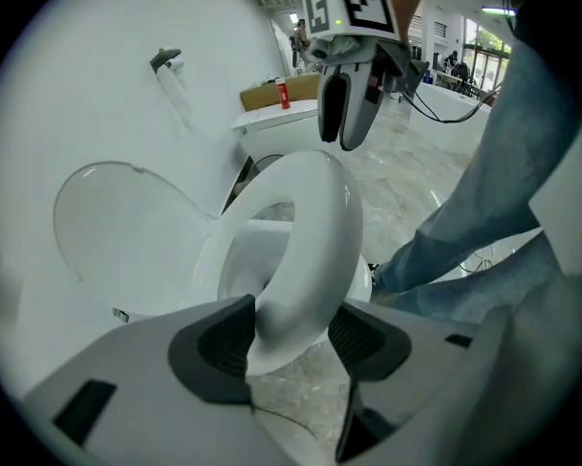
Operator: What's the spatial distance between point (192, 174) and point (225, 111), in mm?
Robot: 690 mm
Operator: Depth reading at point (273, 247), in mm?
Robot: 463 mm
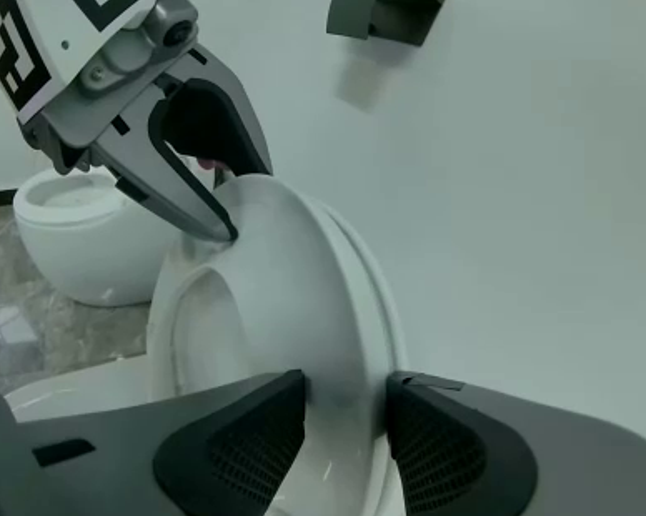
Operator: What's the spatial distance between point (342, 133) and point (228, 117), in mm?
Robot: 395 mm
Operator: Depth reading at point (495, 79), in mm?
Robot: 236 mm
